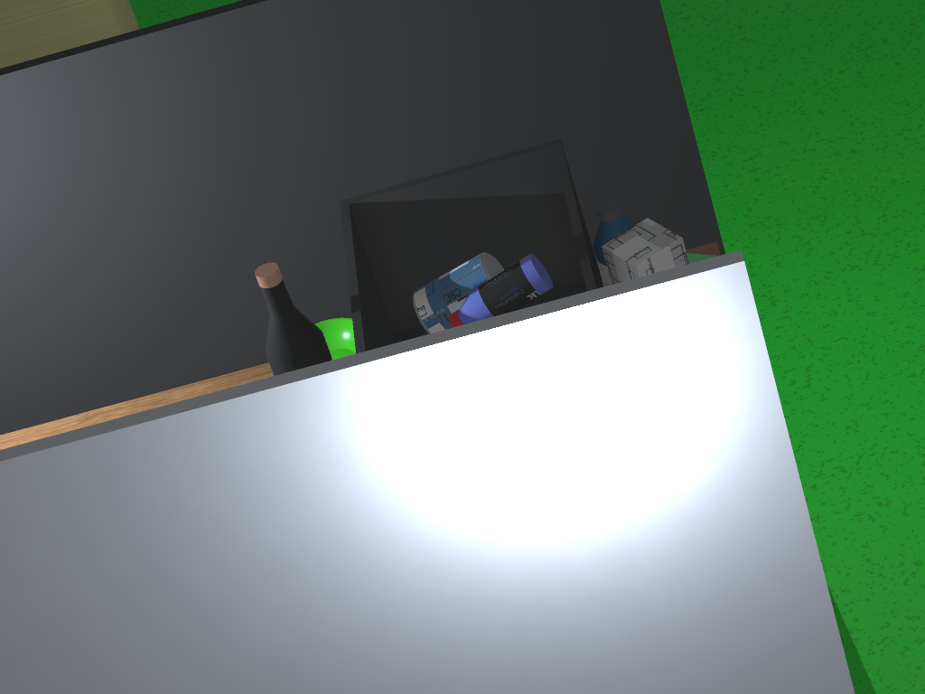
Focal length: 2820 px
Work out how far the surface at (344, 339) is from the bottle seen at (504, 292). 0.43 metres
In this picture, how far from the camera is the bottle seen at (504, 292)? 3.44 metres
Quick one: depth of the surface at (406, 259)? 3.73 metres
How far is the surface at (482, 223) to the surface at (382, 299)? 0.17 metres
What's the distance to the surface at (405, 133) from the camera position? 3.86 metres
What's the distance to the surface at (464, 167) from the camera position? 3.67 metres
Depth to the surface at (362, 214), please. 3.69 metres
